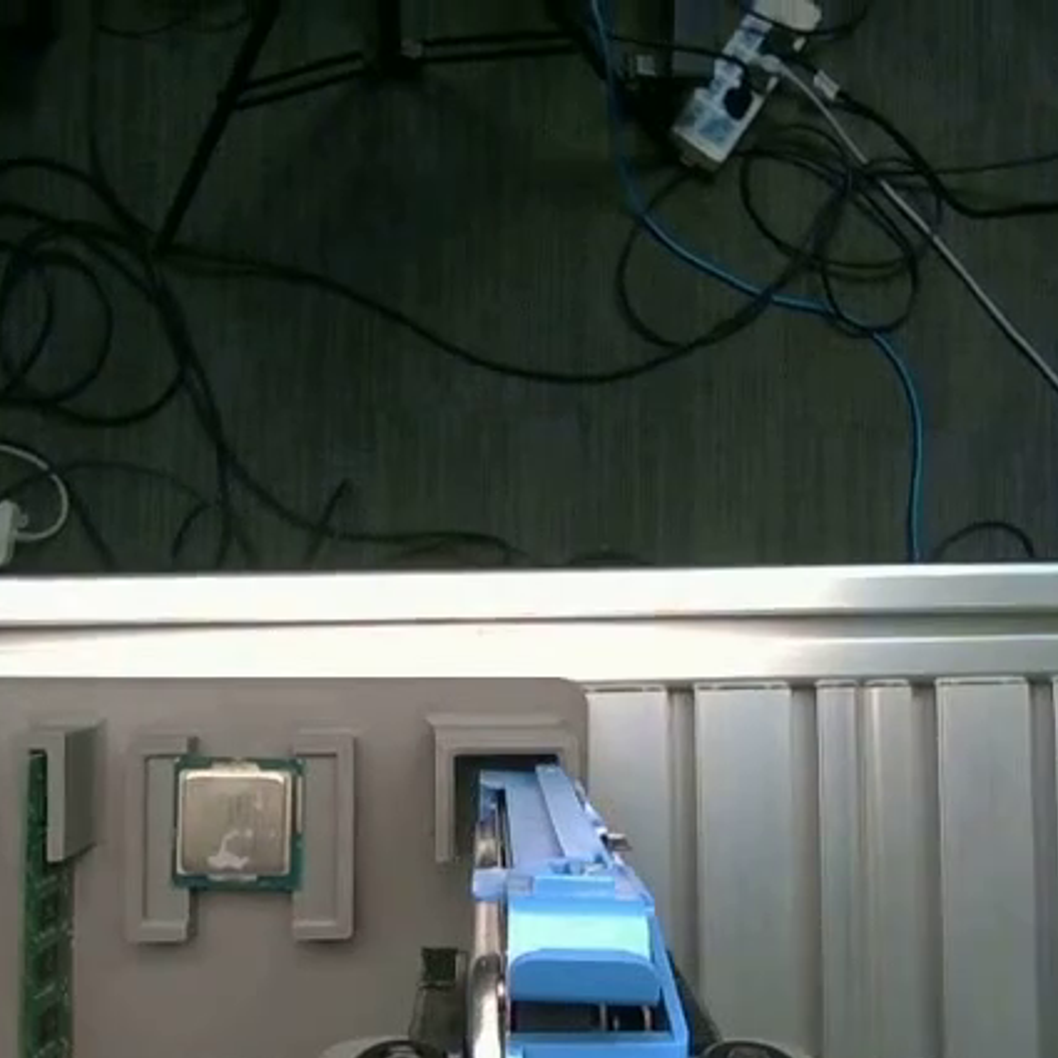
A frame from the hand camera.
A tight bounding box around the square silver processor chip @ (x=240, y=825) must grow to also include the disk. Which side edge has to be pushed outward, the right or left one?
right

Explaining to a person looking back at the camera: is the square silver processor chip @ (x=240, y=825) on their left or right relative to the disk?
right

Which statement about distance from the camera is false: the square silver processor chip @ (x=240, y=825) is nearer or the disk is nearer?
the square silver processor chip is nearer

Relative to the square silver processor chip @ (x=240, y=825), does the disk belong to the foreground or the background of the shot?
the foreground

